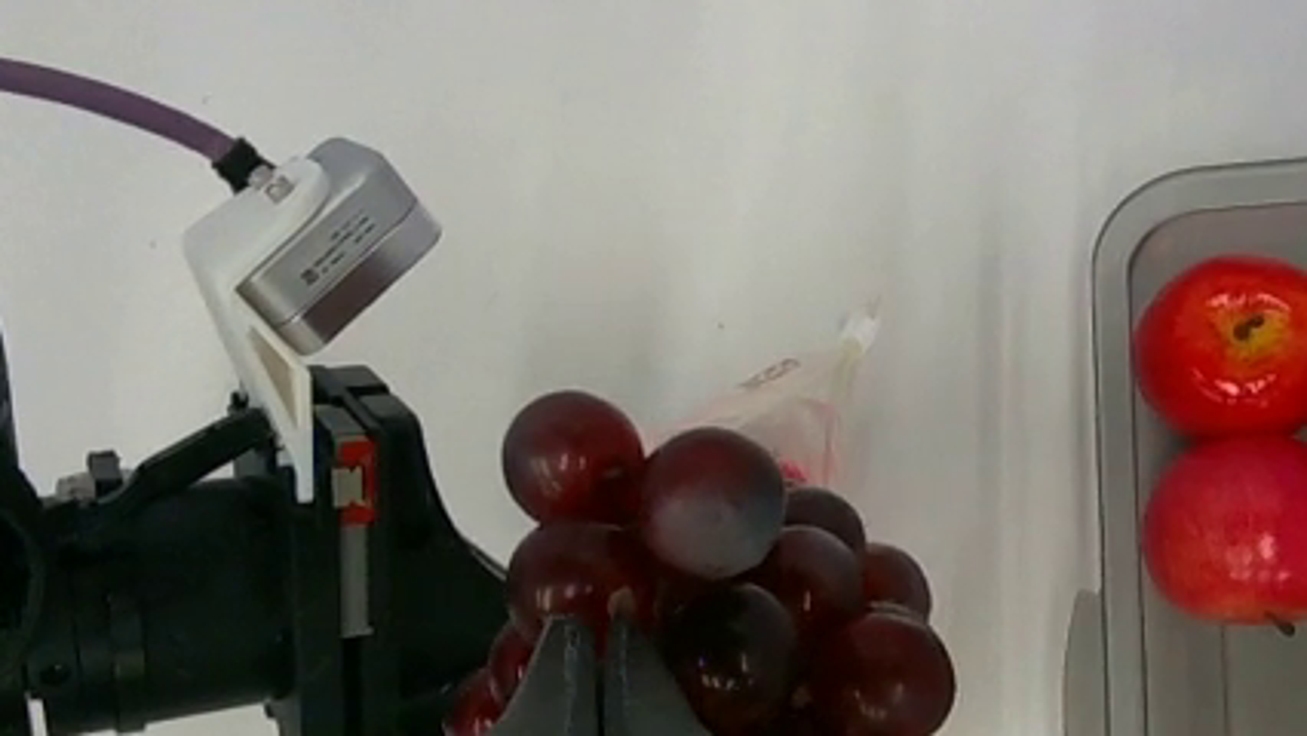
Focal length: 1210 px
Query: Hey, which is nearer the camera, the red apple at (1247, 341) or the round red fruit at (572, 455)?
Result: The round red fruit
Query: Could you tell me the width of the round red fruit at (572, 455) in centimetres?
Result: Approx. 2.0 centimetres
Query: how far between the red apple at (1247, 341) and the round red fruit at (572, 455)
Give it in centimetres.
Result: Approx. 39.9 centimetres
